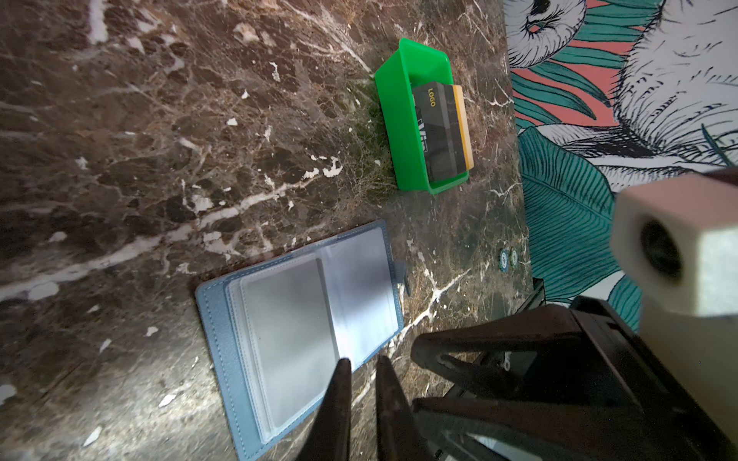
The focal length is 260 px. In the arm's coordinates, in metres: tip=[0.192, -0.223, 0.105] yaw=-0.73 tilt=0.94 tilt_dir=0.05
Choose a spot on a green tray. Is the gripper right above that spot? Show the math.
Green tray: pixel (419, 64)
Going straight down, the gripper lands at: (258, 329)
Gap right in the image ≈ 0.147 m
Gap up in the image ≈ 0.228 m
Image right, in the arm's axes = (cos(yaw), sin(yaw)) = (cos(-0.73), sin(-0.73)) = (0.745, -0.667)
Image up, in the arm's axes = (-sin(yaw), cos(yaw)) = (0.667, 0.745)
Move = gap right * image right + gap up * image up = 0.147 * (0.745, -0.667) + 0.228 * (0.667, 0.745) = (0.262, 0.072) m
Target = tip + move = (0.192, -0.223) + (0.262, 0.072) = (0.454, -0.151) m
Length of the move = sqrt(0.262^2 + 0.072^2) = 0.272 m
Lined up (within 0.02 m)? 0.272 >= 0.02, so no
